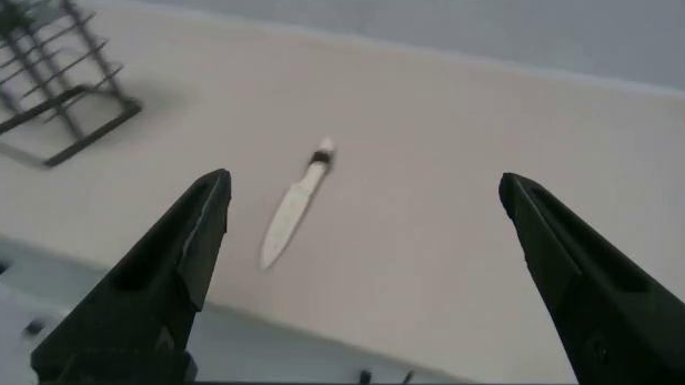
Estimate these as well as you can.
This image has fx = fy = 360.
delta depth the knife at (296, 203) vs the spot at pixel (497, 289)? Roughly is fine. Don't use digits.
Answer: Two inches
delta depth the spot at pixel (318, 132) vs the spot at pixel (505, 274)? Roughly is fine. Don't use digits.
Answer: Six inches
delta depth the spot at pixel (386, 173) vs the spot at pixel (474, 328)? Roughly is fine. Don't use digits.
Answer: Five inches
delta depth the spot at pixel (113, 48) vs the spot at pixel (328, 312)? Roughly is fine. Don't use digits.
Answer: Thirteen inches
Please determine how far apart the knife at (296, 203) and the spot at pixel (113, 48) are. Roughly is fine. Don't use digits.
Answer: Twenty-one inches
